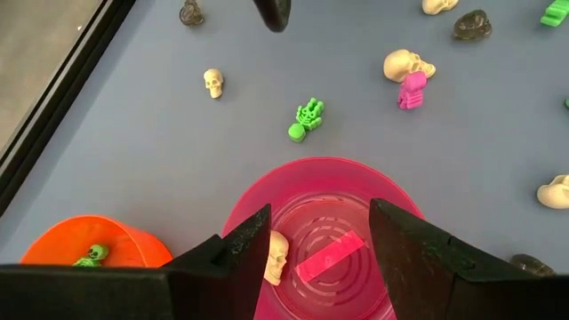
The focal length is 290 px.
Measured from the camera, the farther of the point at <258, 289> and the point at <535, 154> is the point at <535, 154>.
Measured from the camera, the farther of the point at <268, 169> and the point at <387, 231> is the point at <268, 169>.
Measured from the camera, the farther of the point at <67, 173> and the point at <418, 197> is the point at <67, 173>.
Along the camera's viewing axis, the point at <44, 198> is 269 mm out.
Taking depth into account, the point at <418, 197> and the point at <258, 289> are 143 mm apart.
